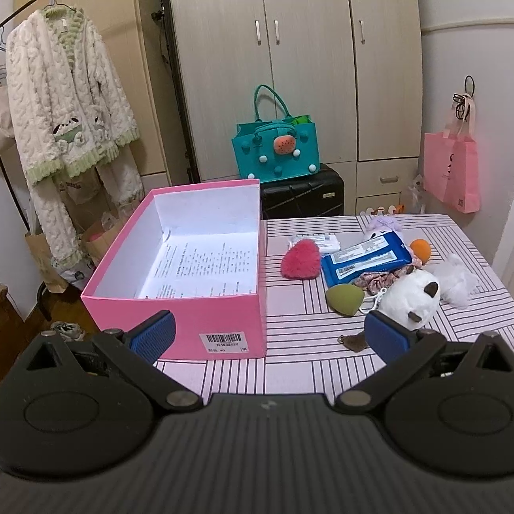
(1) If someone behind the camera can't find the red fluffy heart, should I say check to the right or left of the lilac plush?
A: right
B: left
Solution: B: left
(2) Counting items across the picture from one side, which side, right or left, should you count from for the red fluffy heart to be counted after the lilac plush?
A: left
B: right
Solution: B: right
